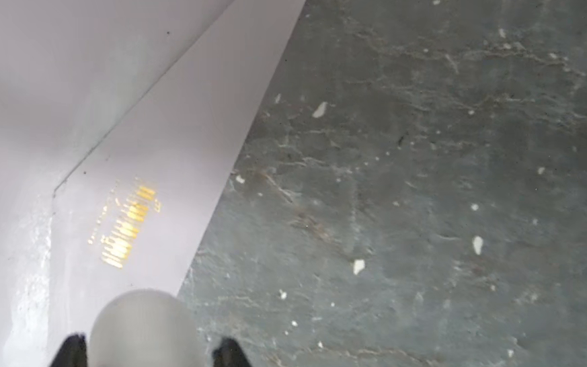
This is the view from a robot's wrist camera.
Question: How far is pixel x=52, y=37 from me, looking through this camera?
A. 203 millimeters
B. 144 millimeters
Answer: B

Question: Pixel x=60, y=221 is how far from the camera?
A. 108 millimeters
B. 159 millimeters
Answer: B

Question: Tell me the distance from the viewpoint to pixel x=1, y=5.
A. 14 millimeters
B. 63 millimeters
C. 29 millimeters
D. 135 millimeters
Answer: D

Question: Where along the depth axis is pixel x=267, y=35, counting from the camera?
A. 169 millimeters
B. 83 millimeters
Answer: A

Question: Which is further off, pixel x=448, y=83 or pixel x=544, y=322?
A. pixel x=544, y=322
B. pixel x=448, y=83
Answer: A

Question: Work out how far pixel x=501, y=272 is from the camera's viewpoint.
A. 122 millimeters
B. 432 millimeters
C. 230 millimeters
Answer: C

